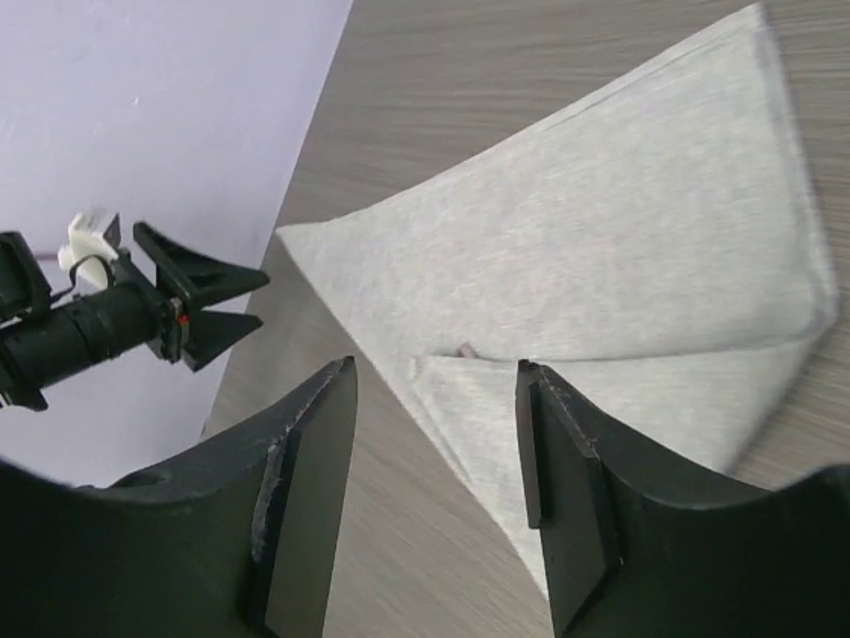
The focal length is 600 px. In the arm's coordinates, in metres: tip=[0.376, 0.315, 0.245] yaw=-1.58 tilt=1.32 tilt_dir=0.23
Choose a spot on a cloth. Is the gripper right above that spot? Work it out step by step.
Cloth: pixel (632, 244)
Where the gripper would land: (723, 453)
Error right in the image ~ -0.038 m
Error up in the image ~ 0.131 m
Image right, in the arm's axes = (cos(yaw), sin(yaw)) = (cos(-1.58), sin(-1.58)) = (-0.009, -1.000)
Image up, in the arm's axes = (-sin(yaw), cos(yaw)) = (1.000, -0.009)
Move = error right * image right + error up * image up = -0.038 * (-0.009, -1.000) + 0.131 * (1.000, -0.009) = (0.131, 0.037) m
Goal = tip + move = (0.376, 0.315) + (0.131, 0.037) = (0.507, 0.352) m
Distance to move = sqrt(0.131**2 + 0.037**2) = 0.136 m
Lined up (within 0.02 m)? 0.136 >= 0.02, so no
